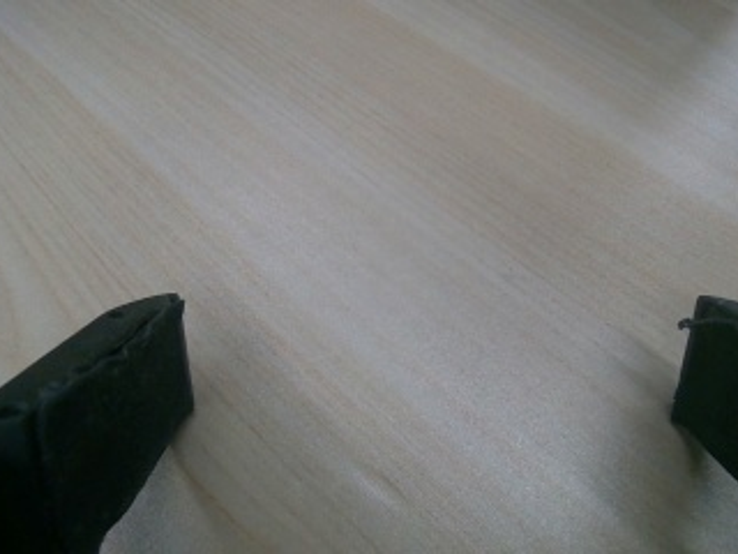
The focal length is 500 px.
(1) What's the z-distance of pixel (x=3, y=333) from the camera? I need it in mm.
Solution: 106
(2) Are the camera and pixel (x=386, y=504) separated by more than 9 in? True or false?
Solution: false
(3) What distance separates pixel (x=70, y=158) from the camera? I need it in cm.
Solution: 12.6
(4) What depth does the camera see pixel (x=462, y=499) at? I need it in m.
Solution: 0.089
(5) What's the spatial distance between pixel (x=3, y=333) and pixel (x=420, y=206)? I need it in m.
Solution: 0.093
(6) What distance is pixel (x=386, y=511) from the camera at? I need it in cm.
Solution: 8.9
